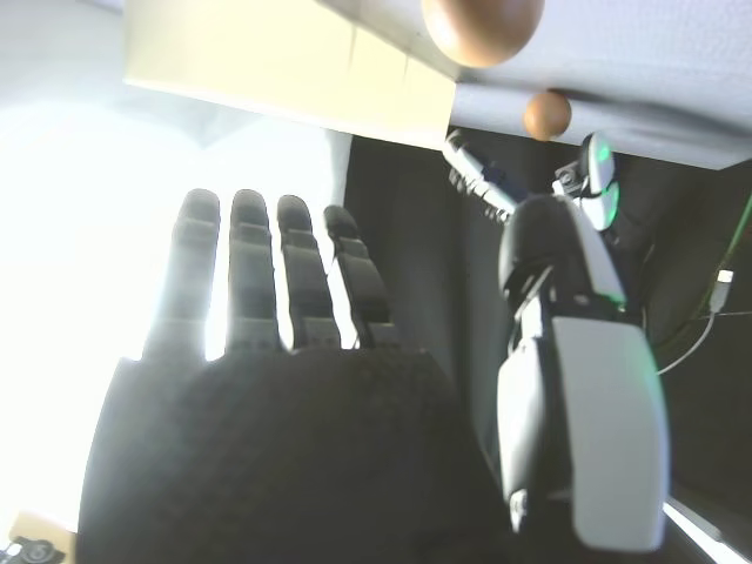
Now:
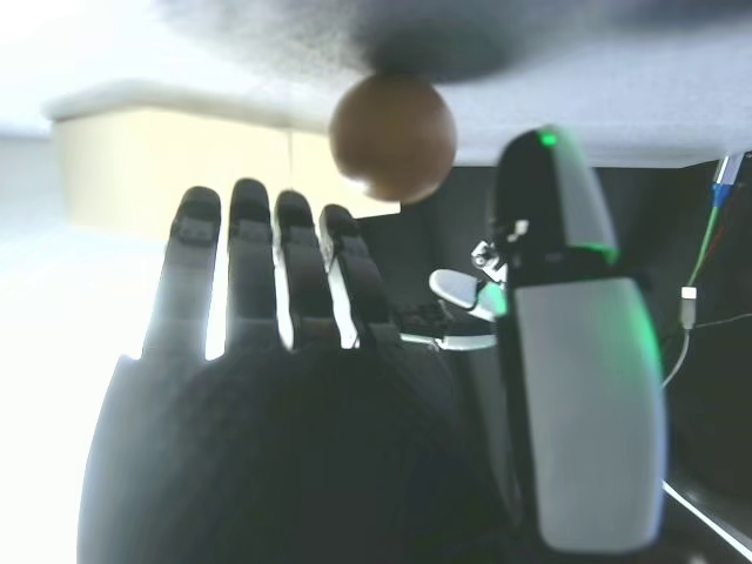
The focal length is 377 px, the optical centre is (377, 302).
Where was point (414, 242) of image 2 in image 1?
[435, 199]
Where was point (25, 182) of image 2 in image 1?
[68, 43]
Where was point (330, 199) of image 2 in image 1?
[378, 105]
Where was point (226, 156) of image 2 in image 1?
[289, 28]
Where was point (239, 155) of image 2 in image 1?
[302, 31]
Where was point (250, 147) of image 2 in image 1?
[315, 25]
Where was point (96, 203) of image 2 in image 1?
[153, 48]
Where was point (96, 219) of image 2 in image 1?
[150, 64]
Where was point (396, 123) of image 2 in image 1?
out of view
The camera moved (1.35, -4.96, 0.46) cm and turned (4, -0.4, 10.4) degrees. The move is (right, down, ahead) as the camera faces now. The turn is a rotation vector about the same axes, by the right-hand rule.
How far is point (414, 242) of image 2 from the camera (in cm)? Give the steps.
Match in image 1: (435, 199)
Lens distortion: small
Without the rotation = (435, 199) rotated by (-4, 0.4, -10.4) degrees = (420, 218)
Shift in y = 218 - 242 = -24 px
Pixels from centre = 218 - 302 = -84 px
Depth = (focal length × move down - pixels from centre × move ahead) / shift = (377 × (-4.96) - (-84) × 0.46) / (-24) = (-1869.92 - (-38.64)) / (-24) = -1831.28 / (-24) = 76.3 cm
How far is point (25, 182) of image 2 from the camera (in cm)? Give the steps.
Match in image 1: (68, 43)
Lens distortion: too large to triangulate
Estimated depth ≈ 34.7 cm
